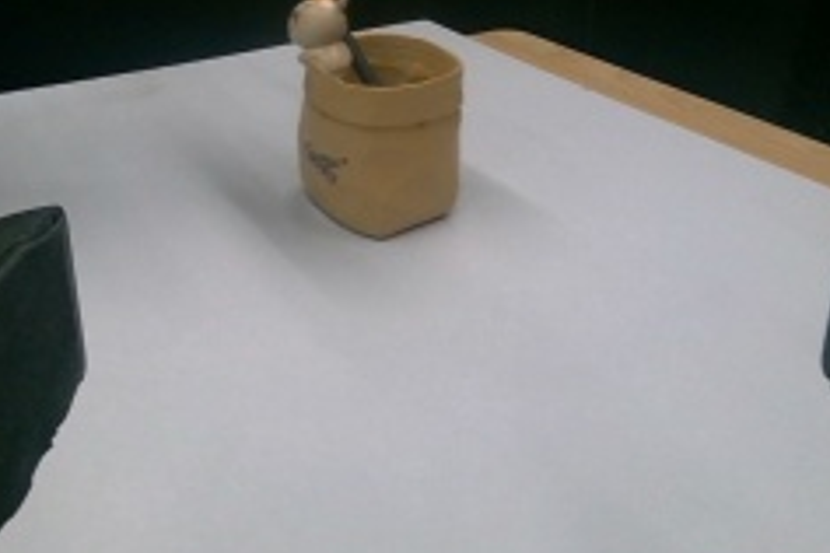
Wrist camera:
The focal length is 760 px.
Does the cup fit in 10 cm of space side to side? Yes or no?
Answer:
Yes.
